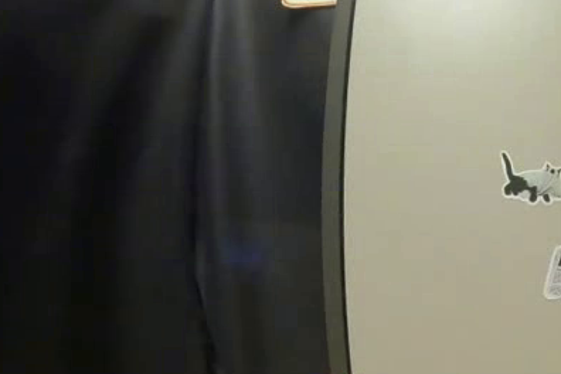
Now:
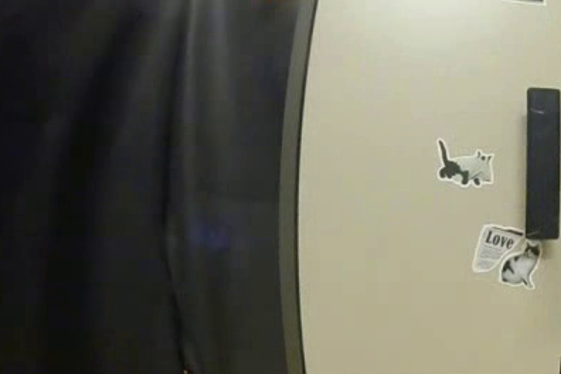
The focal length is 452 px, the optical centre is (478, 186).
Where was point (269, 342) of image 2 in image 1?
[313, 369]
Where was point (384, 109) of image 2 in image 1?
[438, 118]
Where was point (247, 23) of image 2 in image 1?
[274, 35]
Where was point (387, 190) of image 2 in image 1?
[445, 209]
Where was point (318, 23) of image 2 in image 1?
[356, 26]
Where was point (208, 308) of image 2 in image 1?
[243, 333]
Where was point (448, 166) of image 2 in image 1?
[513, 182]
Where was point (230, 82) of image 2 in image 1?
[259, 97]
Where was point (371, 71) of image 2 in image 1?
[421, 76]
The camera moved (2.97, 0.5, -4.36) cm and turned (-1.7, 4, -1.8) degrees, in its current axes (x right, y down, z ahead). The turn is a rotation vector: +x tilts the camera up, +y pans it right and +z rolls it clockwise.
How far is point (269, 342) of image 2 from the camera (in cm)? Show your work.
Match in image 1: (313, 369)
Lens distortion: too large to triangulate
Depth by eye ≈ 78.1 cm
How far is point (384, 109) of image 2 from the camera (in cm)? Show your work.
Match in image 1: (438, 118)
Lens distortion: too large to triangulate
Depth by eye ≈ 38.9 cm
